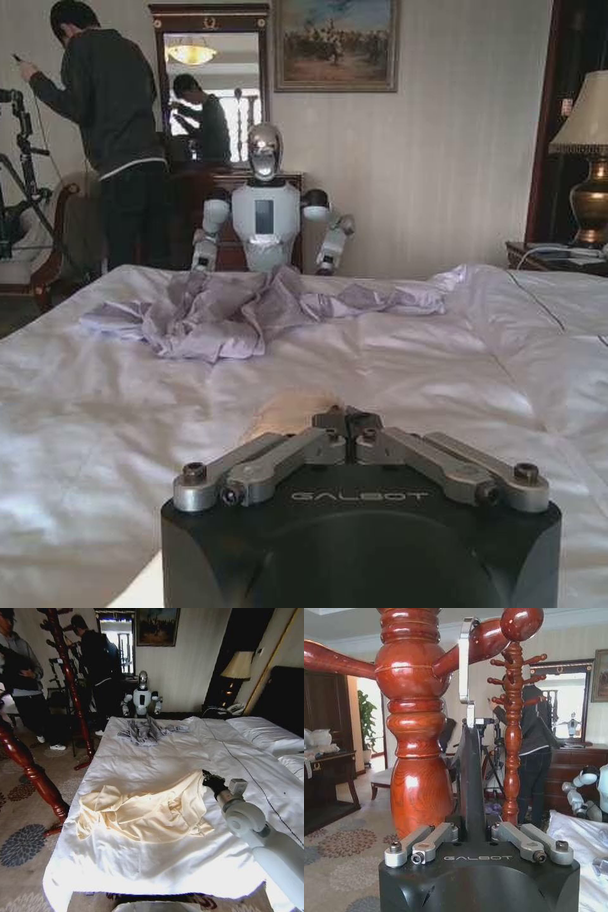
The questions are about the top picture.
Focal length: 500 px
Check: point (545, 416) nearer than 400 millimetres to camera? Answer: No
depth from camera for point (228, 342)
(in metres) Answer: Estimated at 0.935 metres.
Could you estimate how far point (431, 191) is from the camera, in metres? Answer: It's about 3.430 metres away.
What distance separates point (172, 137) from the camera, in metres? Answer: Depth: 3.312 metres.
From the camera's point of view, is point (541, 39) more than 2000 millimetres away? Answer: Yes
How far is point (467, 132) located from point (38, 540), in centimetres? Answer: Just about 340.2 centimetres.
